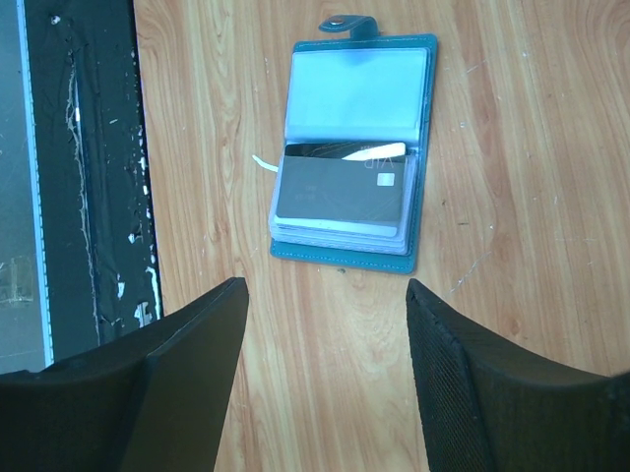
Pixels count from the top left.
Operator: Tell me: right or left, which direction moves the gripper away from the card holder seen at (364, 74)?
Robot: left
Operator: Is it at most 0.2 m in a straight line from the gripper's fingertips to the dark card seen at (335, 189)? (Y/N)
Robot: Y
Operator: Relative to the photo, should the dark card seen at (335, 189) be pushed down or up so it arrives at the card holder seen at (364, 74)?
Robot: up
